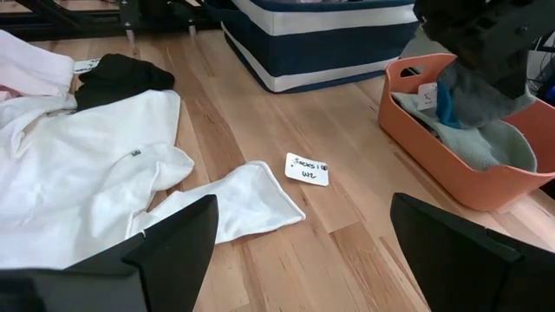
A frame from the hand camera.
(1) How far is the paper label from the fingertips along the camera's axes (x right, y down, z forward)? Express x, y, z in millimetres as the signed offset from the fingertips to it.
Solution: (18, -5, 209)
